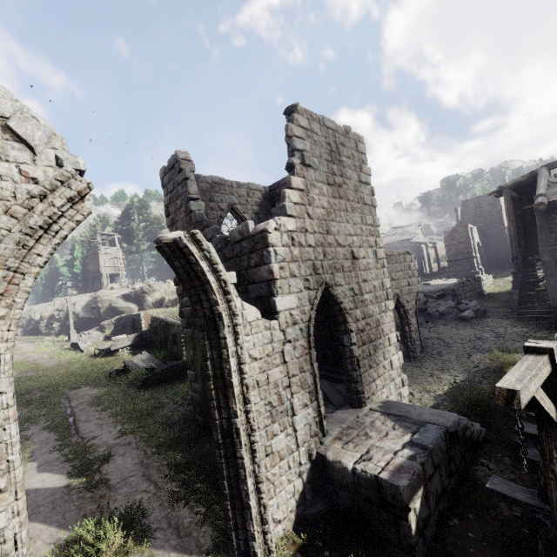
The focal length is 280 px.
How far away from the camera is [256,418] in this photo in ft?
20.1

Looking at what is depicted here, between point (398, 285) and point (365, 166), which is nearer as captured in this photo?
point (365, 166)

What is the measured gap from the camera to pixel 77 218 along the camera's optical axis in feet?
15.1

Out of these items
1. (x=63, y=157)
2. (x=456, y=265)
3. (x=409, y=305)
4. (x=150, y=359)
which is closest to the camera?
(x=63, y=157)

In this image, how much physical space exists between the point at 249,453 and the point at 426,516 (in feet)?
12.9

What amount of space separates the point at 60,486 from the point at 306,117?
13.3m

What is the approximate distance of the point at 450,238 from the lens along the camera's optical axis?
32.8 m

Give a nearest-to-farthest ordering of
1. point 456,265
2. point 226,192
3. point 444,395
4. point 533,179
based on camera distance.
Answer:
point 444,395, point 226,192, point 533,179, point 456,265

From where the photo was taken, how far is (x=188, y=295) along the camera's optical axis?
5.80 m

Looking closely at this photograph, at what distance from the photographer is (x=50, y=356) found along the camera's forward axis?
75.0 feet

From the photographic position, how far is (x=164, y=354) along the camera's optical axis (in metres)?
20.3

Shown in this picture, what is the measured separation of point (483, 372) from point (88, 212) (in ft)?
50.0

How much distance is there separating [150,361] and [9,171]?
16.2m

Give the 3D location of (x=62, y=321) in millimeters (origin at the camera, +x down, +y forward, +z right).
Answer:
(5332, 34469, -26767)

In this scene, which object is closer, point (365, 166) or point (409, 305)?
point (365, 166)

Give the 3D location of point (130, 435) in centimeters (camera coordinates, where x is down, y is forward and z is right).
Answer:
(585, 1038, -550)

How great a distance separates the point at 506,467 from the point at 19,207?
40.0ft

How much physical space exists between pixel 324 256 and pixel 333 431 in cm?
493

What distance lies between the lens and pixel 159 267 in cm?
5494

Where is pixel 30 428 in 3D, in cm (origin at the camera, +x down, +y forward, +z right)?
(616, 1142, -1015)

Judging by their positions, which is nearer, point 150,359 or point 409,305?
point 409,305

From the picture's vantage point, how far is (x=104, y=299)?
33250mm

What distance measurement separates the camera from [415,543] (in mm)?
5371
